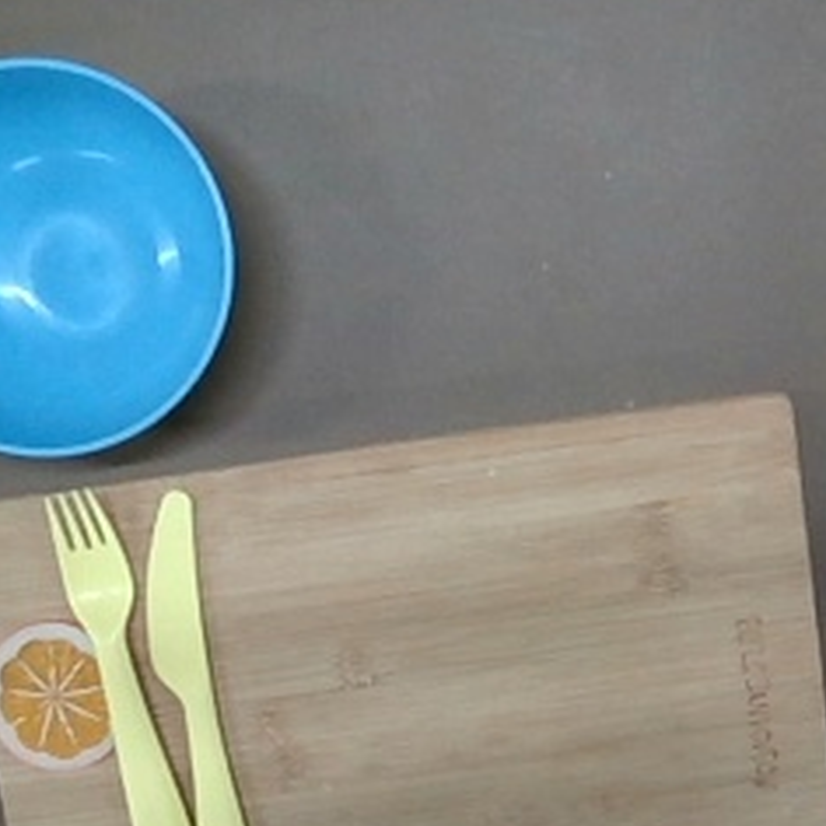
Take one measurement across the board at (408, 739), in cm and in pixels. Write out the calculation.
Real size ≈ 32.0 cm
Endpoints: (3, 789), (819, 690)
Size in pixels = √((819 - 3)² + (789 - 690)²) = 822 px
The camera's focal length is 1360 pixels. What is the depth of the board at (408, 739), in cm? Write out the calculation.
Distance = focal length · real size / size in pixels = 1360 · 32.0 / 822 = 52.9 cm
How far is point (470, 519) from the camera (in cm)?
51.6
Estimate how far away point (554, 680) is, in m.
0.524
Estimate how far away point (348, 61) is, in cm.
50.7
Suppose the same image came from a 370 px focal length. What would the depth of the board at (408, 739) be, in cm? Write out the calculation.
Distance = focal length · real size / size in pixels = 370 · 32.0 / 822 = 14.4 cm
